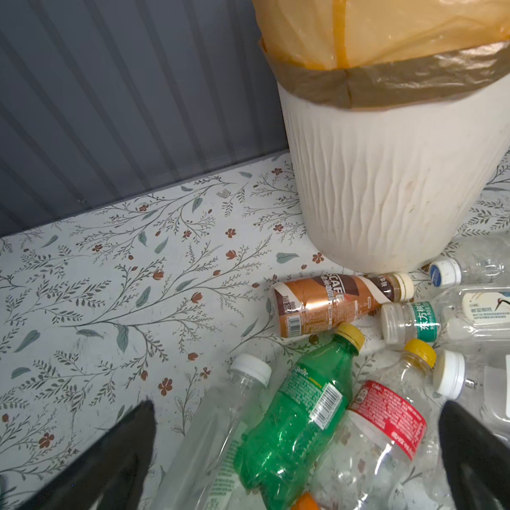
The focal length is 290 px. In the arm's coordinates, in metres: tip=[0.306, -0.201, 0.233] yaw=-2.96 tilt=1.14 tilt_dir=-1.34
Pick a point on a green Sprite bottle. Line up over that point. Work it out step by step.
Green Sprite bottle: at (297, 426)
Going straight down, the gripper lands at: (315, 467)
Error right in the image ~ -0.013 m
Error up in the image ~ 0.025 m
Image right, in the arm's axes = (cos(yaw), sin(yaw)) = (cos(-2.96), sin(-2.96)) = (-0.984, -0.181)
Image up, in the arm's axes = (-sin(yaw), cos(yaw)) = (0.181, -0.984)
Move = error right * image right + error up * image up = -0.013 * (-0.984, -0.181) + 0.025 * (0.181, -0.984) = (0.017, -0.022) m
New position = tip + move = (0.306, -0.201) + (0.017, -0.022) = (0.323, -0.223) m
Length of the move = sqrt(0.017**2 + (-0.022)**2) = 0.028 m
Lined up before the move (within 0.02 m)? 0.028 >= 0.02, so no
